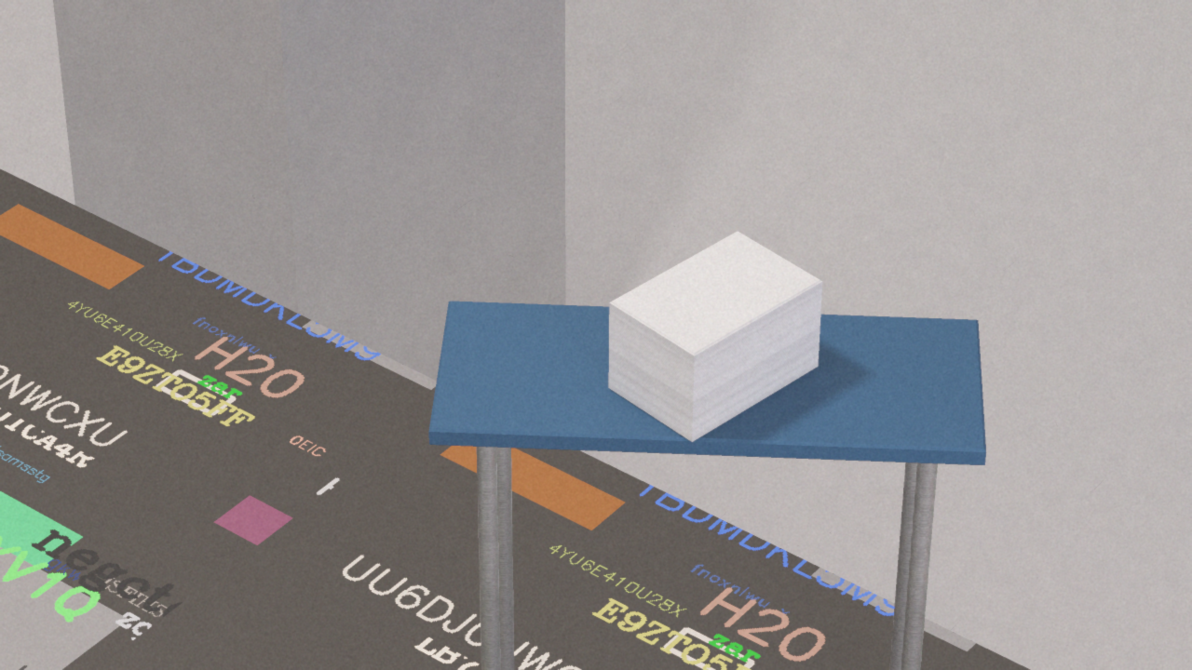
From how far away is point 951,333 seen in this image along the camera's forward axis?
1273 mm

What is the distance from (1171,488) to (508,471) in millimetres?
1331

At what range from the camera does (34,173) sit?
290.4 cm

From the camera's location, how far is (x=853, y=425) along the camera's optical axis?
1.228 meters

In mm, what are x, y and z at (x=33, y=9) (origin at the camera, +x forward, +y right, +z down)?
(3120, -523, -303)

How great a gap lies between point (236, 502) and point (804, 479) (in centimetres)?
110.4

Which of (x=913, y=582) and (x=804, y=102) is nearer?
(x=913, y=582)

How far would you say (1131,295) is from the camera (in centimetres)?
276.7

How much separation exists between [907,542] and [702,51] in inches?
69.51

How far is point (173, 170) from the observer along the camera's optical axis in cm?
229.8

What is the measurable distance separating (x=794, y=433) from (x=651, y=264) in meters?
1.578

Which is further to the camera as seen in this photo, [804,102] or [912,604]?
[804,102]

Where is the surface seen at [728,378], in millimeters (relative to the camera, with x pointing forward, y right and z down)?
(1217, 48, 16)

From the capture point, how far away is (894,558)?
8.202 feet

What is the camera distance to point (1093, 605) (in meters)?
2.459

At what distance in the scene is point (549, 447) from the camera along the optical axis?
4.026 feet

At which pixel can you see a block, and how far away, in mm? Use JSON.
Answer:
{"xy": [714, 335], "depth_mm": 1204}

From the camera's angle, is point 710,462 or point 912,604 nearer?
point 912,604
